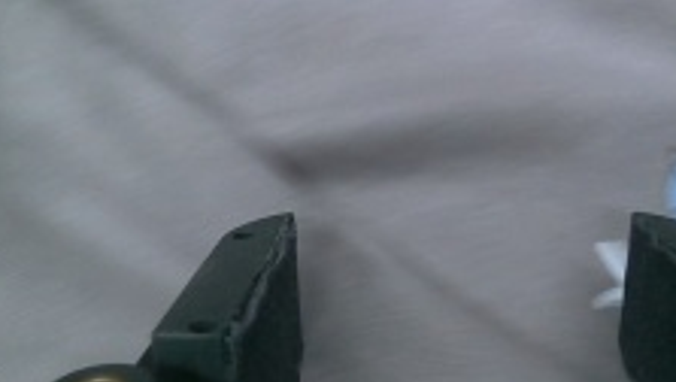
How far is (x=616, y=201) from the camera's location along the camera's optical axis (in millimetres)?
115

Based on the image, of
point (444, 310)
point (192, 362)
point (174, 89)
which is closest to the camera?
point (192, 362)

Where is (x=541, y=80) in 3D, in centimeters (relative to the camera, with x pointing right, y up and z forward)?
(3.8, 2.1, 12.2)

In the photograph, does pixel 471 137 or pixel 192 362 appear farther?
pixel 471 137

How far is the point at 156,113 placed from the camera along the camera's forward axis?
0.137 meters

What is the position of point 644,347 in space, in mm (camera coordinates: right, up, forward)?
(44, -22, 89)

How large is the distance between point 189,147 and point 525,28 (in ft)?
0.232

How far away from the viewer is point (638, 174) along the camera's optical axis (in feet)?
0.376

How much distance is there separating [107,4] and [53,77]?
21 mm

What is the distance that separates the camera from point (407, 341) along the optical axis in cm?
10.6

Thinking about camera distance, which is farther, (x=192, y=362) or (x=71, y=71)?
(x=71, y=71)

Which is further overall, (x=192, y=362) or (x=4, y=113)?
(x=4, y=113)

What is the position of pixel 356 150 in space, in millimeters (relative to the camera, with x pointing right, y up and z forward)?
(4, 8, 126)

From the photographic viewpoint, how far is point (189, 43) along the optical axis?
145 mm

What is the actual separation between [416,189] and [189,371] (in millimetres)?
65

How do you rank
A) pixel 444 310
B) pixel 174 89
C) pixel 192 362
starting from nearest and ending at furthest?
pixel 192 362, pixel 444 310, pixel 174 89

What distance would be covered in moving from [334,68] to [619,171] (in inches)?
2.32

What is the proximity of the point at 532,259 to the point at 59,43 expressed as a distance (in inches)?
4.34

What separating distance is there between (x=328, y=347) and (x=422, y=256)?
2.3cm

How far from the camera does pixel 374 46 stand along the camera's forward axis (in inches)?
5.30

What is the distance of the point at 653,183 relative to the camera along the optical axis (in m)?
0.113

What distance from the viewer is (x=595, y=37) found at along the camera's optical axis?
4.93 inches

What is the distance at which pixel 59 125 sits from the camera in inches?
5.39
